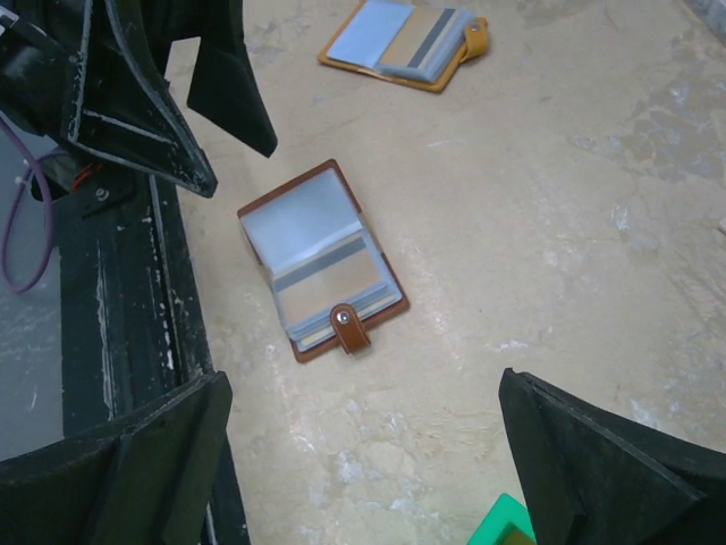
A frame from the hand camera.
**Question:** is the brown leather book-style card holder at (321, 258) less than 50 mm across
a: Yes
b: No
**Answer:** b: No

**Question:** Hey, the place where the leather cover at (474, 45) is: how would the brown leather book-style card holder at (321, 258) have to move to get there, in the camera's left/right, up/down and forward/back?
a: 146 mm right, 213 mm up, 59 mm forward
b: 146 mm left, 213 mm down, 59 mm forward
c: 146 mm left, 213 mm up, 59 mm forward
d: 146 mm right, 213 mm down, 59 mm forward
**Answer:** a: 146 mm right, 213 mm up, 59 mm forward

